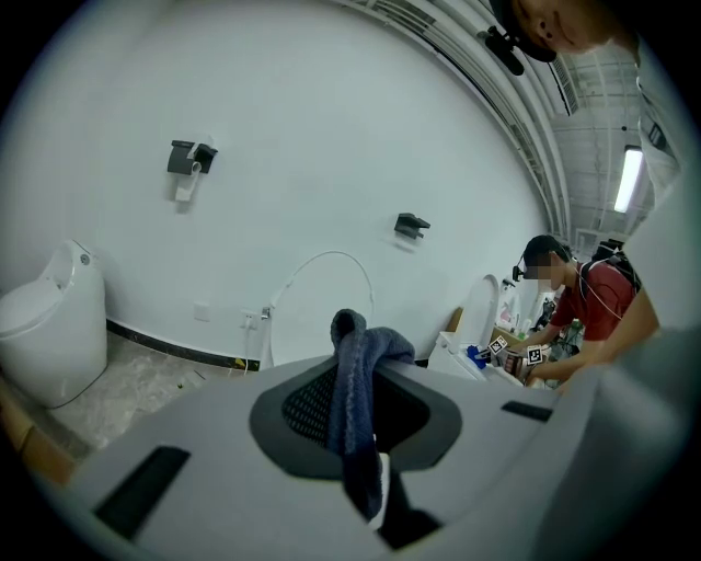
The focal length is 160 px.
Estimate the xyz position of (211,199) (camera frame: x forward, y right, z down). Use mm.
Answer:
(548, -597, -326)

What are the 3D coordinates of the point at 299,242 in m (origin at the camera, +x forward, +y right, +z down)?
(0.738, -0.240, -0.154)

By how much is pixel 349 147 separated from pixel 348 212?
0.327 m

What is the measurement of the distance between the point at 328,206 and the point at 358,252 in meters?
0.278

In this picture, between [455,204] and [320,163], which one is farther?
[455,204]

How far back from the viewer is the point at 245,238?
25.49 inches

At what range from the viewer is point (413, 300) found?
110.0 cm

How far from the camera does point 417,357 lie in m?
1.330

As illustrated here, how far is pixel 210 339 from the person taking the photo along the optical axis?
0.688 m

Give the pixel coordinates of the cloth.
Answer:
(353,378)

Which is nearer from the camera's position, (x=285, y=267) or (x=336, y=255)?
(x=336, y=255)

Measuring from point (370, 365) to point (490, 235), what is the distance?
182.9 centimetres

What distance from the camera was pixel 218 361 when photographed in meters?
0.710

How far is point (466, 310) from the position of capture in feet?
2.876

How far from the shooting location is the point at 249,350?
2.558 feet

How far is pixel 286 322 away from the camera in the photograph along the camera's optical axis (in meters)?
0.483

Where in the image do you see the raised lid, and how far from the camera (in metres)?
(312, 312), 0.516 metres

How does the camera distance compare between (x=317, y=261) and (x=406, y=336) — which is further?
(x=406, y=336)

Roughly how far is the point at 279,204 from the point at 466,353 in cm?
131.7
